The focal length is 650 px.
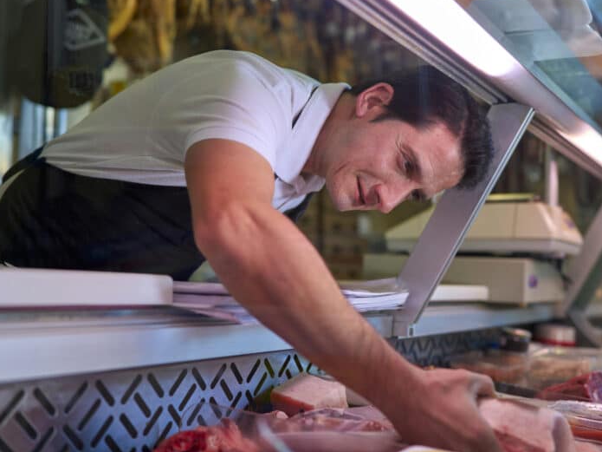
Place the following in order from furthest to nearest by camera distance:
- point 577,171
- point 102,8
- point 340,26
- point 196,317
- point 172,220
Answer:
1. point 340,26
2. point 102,8
3. point 577,171
4. point 172,220
5. point 196,317

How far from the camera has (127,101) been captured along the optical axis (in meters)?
1.49

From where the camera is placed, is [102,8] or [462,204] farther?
[102,8]

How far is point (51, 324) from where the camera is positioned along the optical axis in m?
0.88

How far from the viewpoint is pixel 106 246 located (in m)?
1.53

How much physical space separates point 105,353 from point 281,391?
43 centimetres

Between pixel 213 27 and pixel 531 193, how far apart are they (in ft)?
7.41

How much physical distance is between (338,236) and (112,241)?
1.61m

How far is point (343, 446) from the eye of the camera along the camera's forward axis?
0.86 metres

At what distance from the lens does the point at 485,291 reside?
2.13 metres

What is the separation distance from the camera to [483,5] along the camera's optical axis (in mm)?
1077

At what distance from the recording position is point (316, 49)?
441 cm

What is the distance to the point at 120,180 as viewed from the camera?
1.46m

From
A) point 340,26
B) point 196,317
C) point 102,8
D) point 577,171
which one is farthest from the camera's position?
point 340,26

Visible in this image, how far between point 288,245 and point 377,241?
1137 mm

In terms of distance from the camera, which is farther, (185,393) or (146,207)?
(146,207)

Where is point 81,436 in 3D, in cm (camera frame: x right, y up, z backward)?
(-31, -30, -95)

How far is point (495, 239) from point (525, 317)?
16.8 inches

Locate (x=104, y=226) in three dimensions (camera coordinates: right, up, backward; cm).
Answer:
(-45, 0, -152)

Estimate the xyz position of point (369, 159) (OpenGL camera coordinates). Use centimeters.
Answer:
(14, 14, -136)

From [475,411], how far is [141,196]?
857 millimetres

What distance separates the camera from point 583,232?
2841mm

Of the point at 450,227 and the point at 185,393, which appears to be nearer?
the point at 185,393
